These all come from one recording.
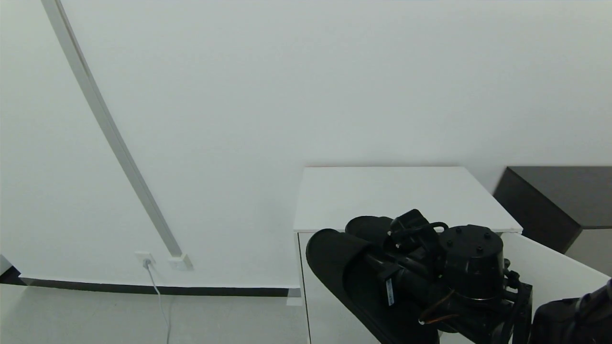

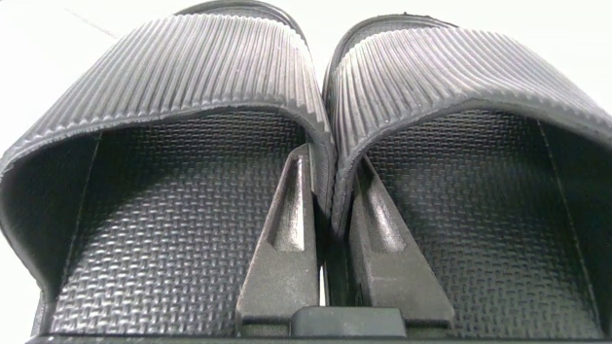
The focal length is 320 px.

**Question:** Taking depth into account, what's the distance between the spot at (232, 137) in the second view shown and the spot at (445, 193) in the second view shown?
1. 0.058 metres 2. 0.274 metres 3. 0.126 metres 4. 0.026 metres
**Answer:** 3

